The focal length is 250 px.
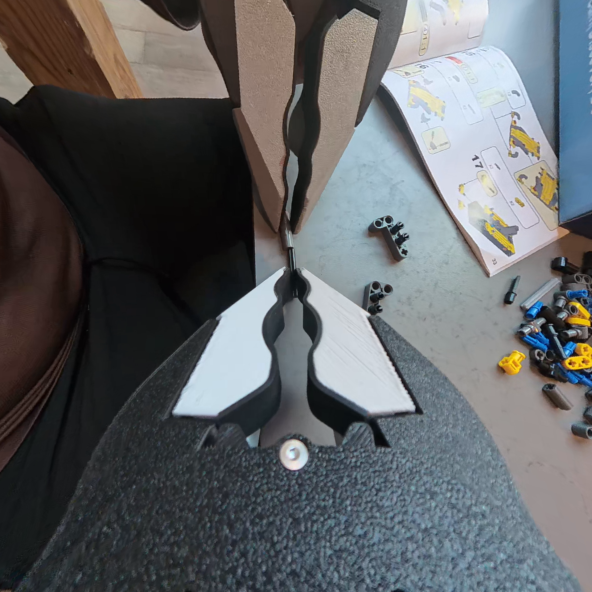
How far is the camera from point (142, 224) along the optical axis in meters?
0.267

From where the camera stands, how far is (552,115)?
22.6 cm

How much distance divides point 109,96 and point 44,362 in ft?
2.705

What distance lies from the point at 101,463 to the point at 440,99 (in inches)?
11.08

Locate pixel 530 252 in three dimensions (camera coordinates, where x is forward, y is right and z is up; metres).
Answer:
(0.189, 0.179, 0.033)

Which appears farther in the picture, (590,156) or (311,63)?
(590,156)

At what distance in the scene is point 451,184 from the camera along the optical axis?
18.7cm

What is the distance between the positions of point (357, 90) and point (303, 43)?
3.9cm

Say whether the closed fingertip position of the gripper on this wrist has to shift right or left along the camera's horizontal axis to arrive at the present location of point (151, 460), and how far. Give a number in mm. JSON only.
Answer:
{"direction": "left", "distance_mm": 31}

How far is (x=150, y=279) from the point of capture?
26.5 centimetres

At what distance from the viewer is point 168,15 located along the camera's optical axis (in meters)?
0.174

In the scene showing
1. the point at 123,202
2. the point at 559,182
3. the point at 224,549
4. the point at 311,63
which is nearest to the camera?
the point at 224,549

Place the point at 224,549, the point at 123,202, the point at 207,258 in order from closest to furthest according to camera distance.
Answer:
the point at 224,549, the point at 123,202, the point at 207,258

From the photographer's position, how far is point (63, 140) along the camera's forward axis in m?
0.251

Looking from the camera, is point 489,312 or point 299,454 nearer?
point 299,454

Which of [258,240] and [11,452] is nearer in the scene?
[258,240]

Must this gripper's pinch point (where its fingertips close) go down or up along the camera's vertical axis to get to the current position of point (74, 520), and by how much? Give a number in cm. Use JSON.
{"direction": "down", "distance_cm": 5.5}

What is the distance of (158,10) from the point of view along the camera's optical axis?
17.6cm

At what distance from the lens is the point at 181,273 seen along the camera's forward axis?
306 mm

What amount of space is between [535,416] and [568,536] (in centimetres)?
6.6

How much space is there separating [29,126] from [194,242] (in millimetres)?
186

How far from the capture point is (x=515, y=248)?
184 mm

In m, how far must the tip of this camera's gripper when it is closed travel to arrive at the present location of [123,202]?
0.224

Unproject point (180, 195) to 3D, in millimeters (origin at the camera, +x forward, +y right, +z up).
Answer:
(281, -130, 114)

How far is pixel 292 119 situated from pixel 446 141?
0.121 m

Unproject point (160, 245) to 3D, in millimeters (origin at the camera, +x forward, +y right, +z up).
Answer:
(282, -154, 57)

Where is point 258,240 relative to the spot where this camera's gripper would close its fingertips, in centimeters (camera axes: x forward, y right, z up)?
(0.4, -2.3, 2.1)
